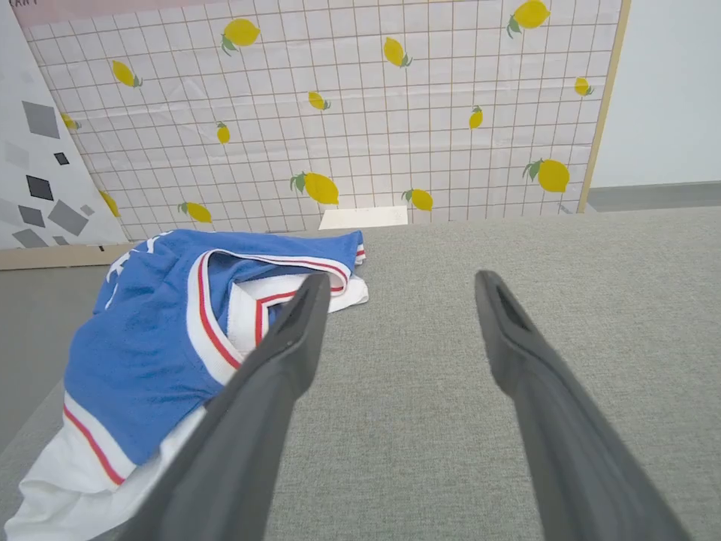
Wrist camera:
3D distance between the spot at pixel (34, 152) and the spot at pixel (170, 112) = 36.5 centimetres
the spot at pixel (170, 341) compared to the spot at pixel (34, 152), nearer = The spot at pixel (170, 341)
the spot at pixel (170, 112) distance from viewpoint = 82.9 centimetres
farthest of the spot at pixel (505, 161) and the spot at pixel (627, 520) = The spot at pixel (505, 161)
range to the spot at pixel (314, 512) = 20.2 centimetres
